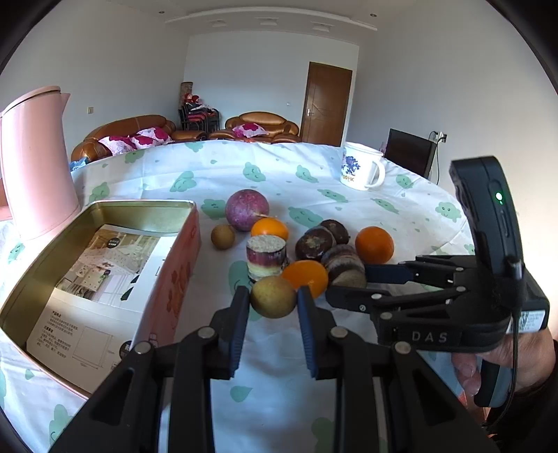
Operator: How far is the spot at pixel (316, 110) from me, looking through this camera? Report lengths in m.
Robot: 3.654 m.
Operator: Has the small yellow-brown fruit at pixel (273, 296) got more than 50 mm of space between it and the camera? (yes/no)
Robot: Yes.
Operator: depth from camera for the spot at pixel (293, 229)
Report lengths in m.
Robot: 0.275 m.
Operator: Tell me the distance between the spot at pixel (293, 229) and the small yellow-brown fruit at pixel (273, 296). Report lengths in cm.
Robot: 17.0 cm.
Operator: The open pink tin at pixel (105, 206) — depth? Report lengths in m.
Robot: 0.203 m.
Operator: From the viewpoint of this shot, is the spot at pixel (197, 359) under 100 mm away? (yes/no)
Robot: Yes.
